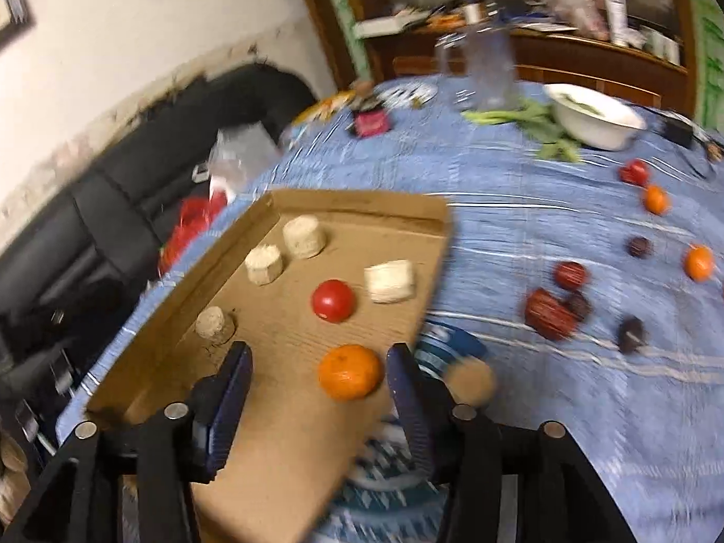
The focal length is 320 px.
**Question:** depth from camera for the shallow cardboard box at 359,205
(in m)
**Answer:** 0.298

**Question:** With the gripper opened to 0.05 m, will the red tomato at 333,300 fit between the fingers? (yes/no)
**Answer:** Yes.

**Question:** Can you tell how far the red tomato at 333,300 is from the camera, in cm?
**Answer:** 22.6

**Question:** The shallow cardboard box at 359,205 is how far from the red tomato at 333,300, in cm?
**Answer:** 11.2

